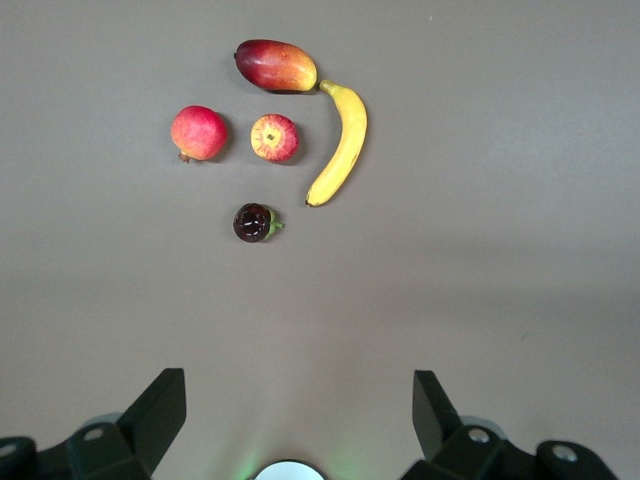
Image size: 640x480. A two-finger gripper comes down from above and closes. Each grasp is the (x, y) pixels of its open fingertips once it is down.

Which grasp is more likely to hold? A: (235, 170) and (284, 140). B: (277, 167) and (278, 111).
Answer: B

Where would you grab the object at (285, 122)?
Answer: [[263, 165], [292, 113]]

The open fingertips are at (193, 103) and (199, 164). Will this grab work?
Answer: Yes

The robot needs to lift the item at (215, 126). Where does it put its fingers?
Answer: [[193, 162], [208, 104]]

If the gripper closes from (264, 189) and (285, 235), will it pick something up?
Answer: No

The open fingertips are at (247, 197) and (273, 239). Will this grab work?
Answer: Yes

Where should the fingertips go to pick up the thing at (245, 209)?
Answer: [[245, 198], [267, 243]]

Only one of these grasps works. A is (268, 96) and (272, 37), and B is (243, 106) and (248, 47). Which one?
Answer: A

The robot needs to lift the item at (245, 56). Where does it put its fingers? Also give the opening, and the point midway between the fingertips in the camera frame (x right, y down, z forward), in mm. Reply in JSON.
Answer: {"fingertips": [[273, 97], [280, 37]], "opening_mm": 86, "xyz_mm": [-69, -262, 573]}

